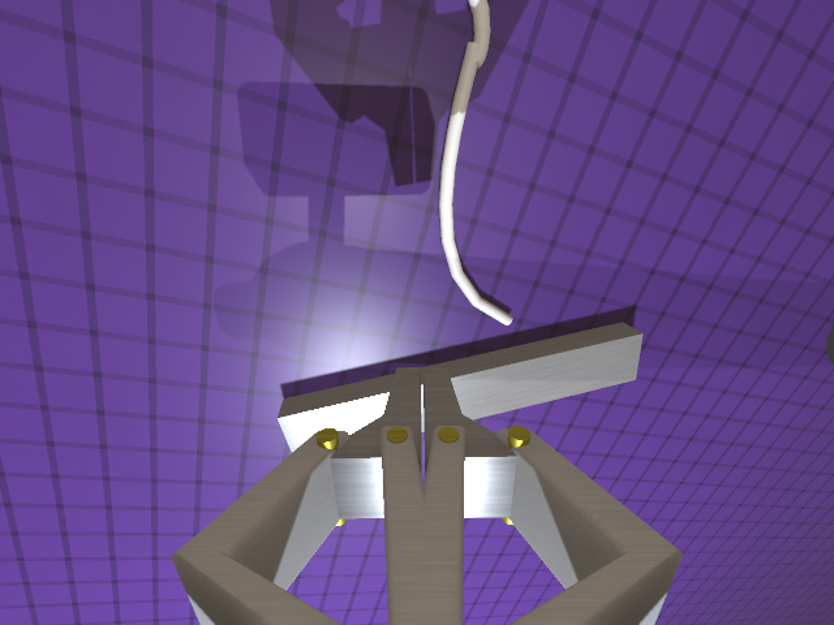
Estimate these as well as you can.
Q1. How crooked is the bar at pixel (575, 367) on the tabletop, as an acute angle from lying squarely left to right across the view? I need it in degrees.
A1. 9

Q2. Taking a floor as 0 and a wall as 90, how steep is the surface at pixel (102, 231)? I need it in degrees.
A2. 0

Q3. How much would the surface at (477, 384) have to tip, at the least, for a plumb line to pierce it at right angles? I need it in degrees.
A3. 0

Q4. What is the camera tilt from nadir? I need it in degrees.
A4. 25

